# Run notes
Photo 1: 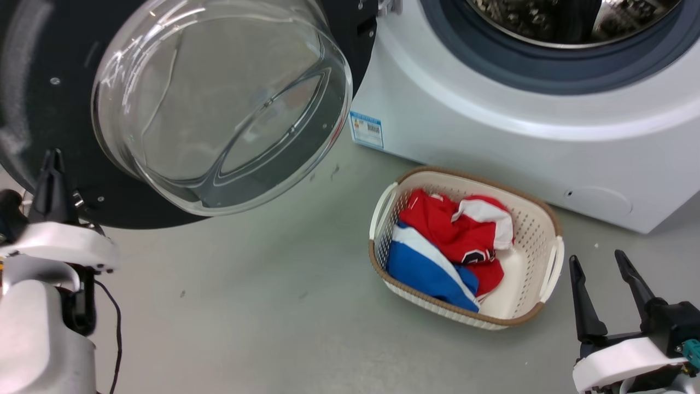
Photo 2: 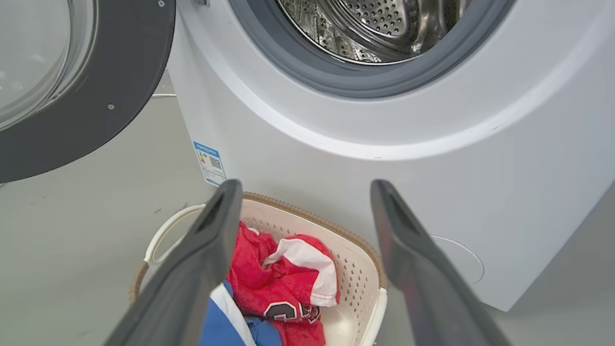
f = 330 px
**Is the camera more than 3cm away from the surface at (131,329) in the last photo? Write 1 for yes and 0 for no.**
1

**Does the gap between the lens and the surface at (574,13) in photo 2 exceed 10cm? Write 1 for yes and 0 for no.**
1

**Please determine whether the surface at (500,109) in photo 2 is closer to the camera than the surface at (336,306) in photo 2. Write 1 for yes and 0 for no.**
1

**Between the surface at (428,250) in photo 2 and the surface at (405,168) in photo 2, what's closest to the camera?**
The surface at (428,250) in photo 2.

